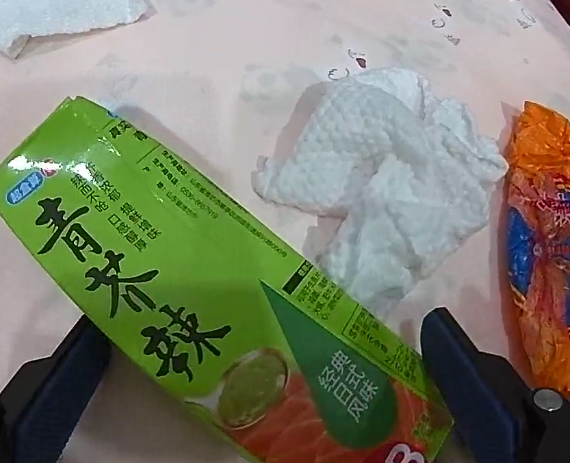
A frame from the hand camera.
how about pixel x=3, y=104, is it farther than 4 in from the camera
yes
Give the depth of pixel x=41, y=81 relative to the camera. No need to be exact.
6 in
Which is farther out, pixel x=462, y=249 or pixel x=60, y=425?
pixel x=462, y=249
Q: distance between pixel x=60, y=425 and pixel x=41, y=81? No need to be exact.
5 in
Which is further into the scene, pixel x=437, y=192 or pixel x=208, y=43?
pixel x=208, y=43
